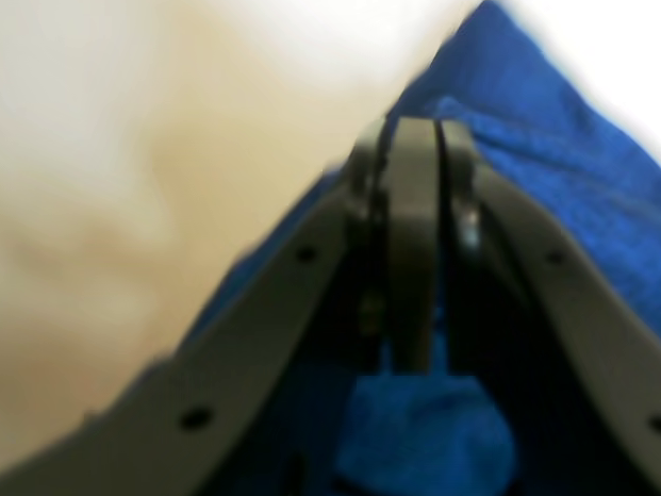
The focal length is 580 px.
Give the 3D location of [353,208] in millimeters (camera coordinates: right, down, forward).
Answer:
(4, -7, 94)

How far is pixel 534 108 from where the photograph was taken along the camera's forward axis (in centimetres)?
17.9

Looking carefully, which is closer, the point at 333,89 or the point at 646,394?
the point at 646,394

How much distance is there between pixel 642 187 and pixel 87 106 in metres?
0.199

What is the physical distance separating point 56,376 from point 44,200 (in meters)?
0.066

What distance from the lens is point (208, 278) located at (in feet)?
0.736

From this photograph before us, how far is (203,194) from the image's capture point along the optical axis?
0.222 metres

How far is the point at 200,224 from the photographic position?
22.3 cm

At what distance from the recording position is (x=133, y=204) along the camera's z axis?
22.8 cm

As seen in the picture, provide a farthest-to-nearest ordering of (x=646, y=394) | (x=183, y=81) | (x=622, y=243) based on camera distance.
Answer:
(x=183, y=81), (x=622, y=243), (x=646, y=394)

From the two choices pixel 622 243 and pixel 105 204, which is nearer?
pixel 622 243

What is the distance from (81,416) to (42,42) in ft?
0.460

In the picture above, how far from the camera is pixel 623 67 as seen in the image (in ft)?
0.594

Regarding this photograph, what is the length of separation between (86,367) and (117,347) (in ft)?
0.048

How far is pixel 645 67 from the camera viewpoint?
17.9 centimetres

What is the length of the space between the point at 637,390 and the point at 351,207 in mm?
51

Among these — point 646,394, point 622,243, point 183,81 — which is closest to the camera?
point 646,394

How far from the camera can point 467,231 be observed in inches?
3.57

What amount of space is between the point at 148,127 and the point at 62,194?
0.138 ft

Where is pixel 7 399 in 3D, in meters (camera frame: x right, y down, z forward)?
(-0.120, 0.057, 0.248)

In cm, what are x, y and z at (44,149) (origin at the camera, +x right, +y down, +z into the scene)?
(-10.4, -3.7, 23.4)

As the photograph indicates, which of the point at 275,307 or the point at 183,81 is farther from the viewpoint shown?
the point at 183,81

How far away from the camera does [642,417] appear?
54 millimetres
